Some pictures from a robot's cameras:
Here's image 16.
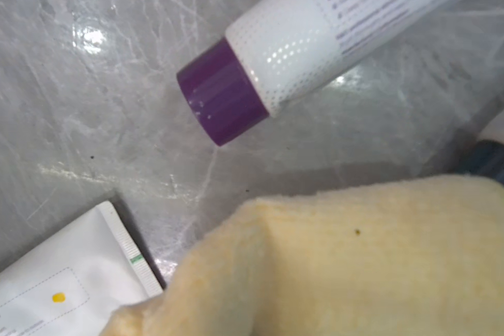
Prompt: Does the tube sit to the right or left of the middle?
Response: Left

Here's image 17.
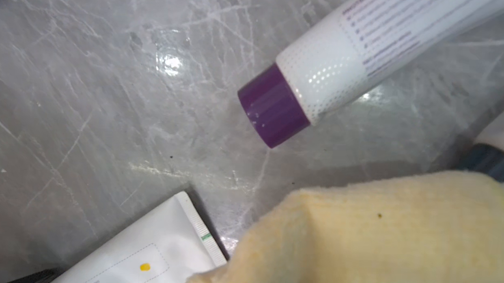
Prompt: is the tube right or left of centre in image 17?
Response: Left

